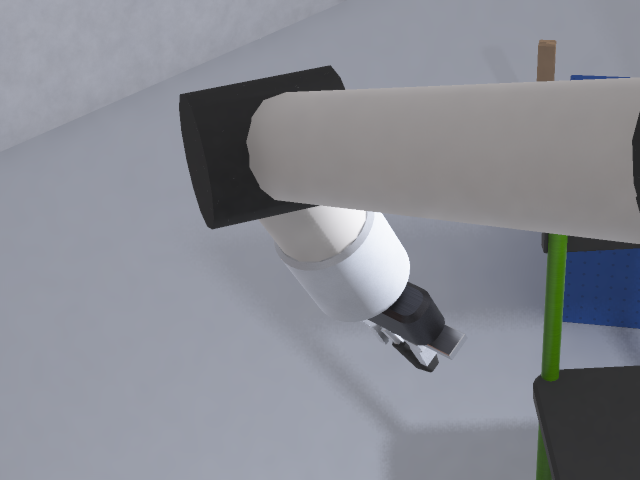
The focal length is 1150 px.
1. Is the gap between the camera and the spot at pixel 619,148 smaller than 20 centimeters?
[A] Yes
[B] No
B
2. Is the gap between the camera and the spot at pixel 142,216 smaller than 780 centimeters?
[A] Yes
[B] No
A
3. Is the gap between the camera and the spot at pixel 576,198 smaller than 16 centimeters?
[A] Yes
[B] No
B
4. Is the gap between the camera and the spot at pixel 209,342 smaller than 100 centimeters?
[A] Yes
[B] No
B
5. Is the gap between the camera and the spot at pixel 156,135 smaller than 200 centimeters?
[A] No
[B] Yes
A
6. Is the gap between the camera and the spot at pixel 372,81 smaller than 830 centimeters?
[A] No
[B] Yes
B
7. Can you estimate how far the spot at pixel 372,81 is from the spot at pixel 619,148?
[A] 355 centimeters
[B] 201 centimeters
A
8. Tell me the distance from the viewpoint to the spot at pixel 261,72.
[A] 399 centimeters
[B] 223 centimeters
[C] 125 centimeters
A
